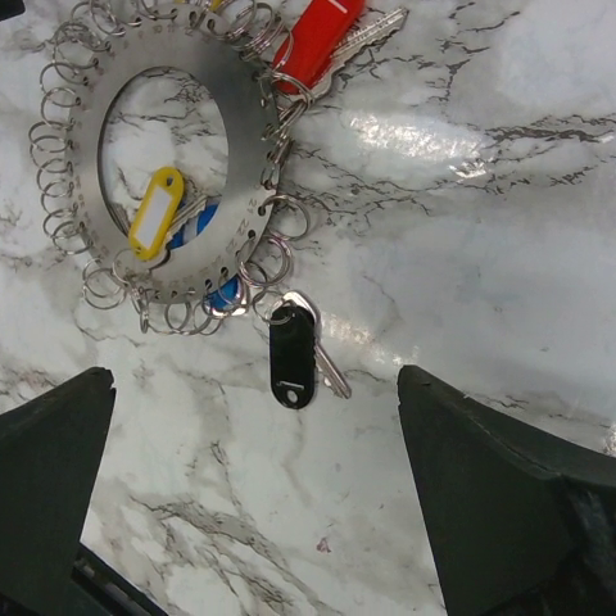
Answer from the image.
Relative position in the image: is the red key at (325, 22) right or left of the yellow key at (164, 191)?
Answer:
Right
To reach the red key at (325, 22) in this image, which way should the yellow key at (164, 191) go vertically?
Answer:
Up
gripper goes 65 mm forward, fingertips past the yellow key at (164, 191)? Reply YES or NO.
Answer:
NO
